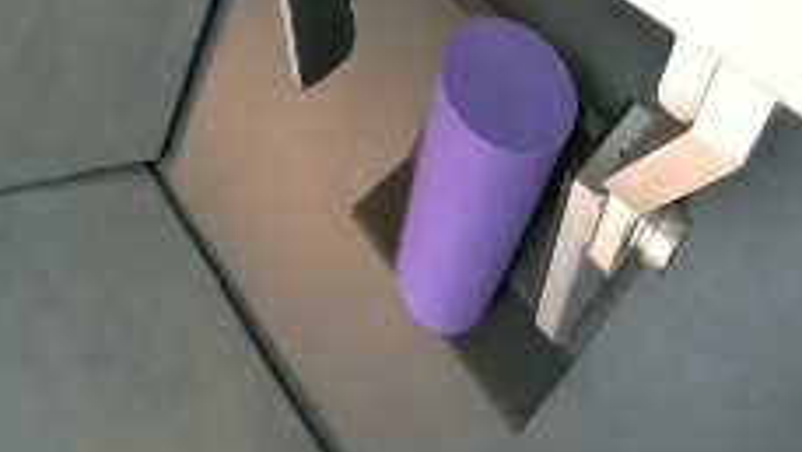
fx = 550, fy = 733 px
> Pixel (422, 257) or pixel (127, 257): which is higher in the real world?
Pixel (422, 257)
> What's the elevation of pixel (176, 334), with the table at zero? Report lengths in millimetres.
34 mm
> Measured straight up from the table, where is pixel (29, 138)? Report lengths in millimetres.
63 mm
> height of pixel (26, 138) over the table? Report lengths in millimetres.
64 mm
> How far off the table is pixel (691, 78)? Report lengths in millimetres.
165 mm
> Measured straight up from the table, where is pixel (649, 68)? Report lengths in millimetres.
0 mm
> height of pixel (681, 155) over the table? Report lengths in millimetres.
165 mm
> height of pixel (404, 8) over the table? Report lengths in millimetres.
0 mm
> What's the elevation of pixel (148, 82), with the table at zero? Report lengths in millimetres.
21 mm
